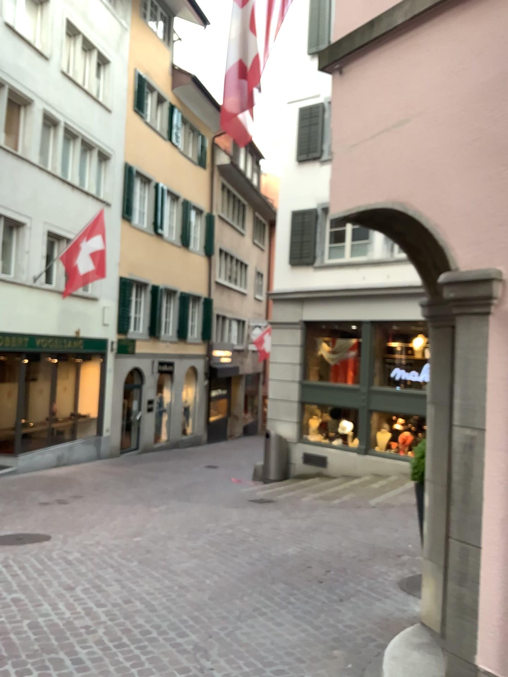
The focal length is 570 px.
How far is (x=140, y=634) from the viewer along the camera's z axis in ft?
12.6

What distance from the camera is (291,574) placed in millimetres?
4988

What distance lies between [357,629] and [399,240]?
2718 millimetres

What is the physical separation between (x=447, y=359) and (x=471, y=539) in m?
1.38

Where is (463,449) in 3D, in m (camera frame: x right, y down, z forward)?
(0.96, 0.52, 2.63)

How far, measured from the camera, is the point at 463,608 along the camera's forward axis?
2.56 m

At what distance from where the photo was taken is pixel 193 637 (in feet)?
12.6

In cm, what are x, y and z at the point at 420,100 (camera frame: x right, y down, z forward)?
(85, -121, 293)

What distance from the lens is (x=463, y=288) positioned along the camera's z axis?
264 cm

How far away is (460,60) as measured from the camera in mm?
2738

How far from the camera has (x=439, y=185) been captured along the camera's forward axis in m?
2.81

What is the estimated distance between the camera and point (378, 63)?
3203mm

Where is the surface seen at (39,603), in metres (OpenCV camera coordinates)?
(-1.62, 2.01, 4.31)

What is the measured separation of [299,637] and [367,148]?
10.5 feet

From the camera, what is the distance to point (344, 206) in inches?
130
